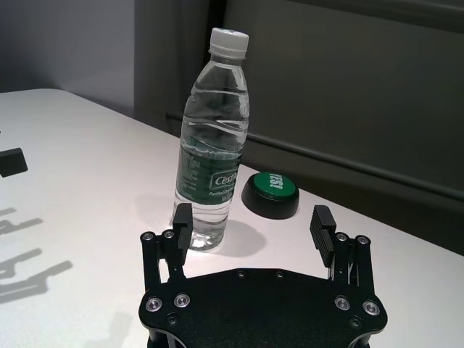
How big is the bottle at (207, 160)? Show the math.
Actual size ≈ 21.8 cm
Edge pixels: (192, 248), (232, 30)
Size in pixels = √((232 − 192)² + (248 − 30)²) = 222 px
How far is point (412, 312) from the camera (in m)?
0.29
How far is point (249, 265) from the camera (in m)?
0.31
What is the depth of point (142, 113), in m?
0.67
